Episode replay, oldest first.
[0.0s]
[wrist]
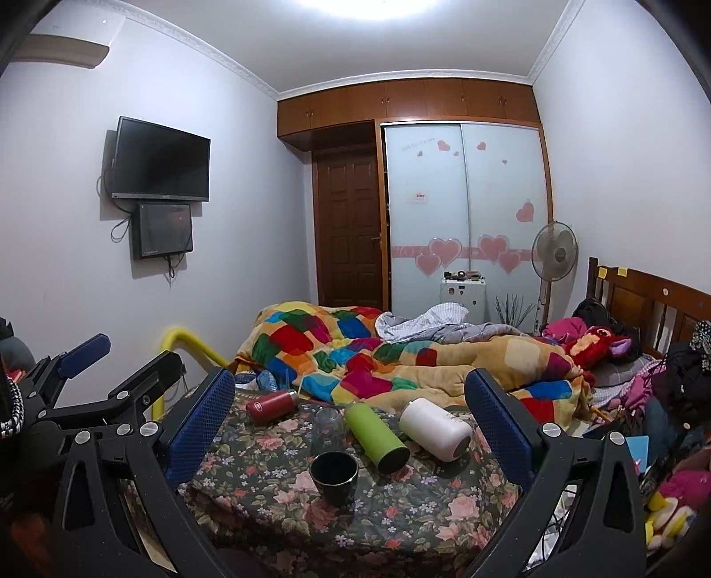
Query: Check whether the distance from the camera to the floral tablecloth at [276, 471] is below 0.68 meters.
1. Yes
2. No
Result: 1. Yes
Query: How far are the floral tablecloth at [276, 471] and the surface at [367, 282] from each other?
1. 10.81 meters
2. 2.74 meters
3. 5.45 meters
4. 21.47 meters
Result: 2. 2.74 meters
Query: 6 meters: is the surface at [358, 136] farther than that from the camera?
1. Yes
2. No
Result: 2. No
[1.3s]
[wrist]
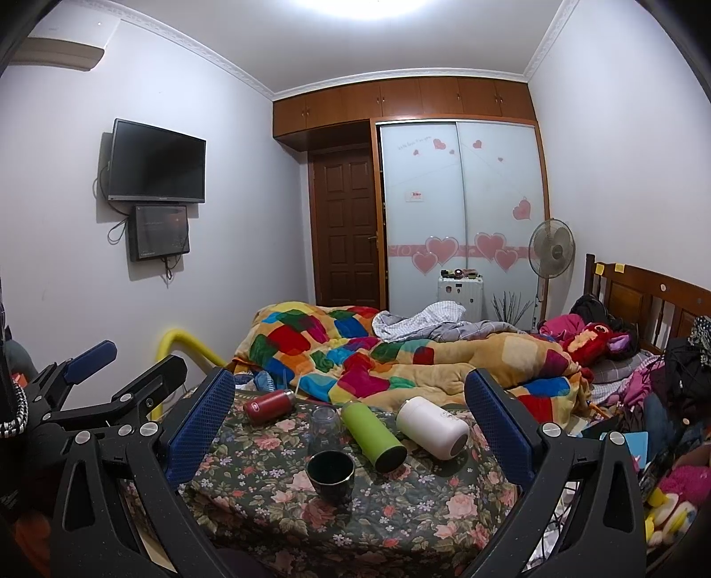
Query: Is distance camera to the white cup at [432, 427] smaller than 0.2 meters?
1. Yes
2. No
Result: 2. No
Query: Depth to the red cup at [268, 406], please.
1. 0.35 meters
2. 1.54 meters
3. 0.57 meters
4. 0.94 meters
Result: 3. 0.57 meters
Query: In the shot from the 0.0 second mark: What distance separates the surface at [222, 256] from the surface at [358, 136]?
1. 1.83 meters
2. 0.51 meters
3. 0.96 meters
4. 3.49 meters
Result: 1. 1.83 meters
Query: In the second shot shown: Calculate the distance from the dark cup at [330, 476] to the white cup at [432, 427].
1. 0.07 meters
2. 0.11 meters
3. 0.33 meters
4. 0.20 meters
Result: 4. 0.20 meters
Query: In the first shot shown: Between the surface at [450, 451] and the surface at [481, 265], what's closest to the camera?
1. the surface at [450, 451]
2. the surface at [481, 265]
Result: 1. the surface at [450, 451]
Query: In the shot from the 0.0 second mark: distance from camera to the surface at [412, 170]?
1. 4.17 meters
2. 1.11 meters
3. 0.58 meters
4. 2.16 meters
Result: 4. 2.16 meters
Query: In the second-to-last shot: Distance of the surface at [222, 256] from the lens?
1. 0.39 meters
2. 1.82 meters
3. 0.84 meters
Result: 2. 1.82 meters
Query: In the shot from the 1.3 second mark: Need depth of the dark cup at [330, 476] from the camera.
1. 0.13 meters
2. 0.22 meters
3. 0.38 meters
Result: 3. 0.38 meters
